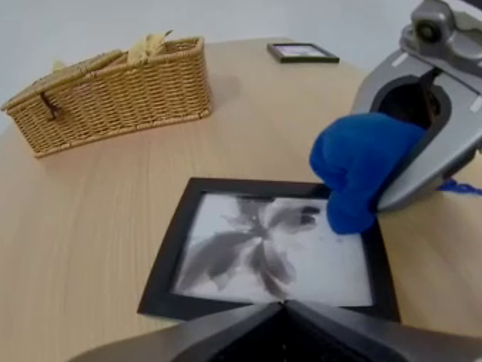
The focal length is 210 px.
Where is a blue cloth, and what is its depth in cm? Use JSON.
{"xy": [362, 164], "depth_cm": 11.3}
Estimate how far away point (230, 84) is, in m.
0.363
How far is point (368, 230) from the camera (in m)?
0.154
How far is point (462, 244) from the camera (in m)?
0.150
